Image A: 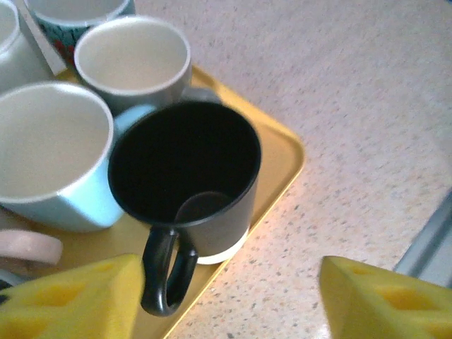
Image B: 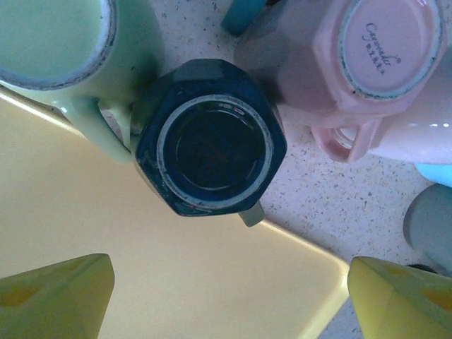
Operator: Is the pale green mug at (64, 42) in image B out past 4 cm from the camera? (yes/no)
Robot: yes
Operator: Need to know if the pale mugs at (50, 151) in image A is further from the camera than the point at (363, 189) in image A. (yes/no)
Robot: no
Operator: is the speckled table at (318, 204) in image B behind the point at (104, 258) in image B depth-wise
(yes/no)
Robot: yes
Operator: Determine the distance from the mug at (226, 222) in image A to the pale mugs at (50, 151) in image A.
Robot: ~14.3 cm
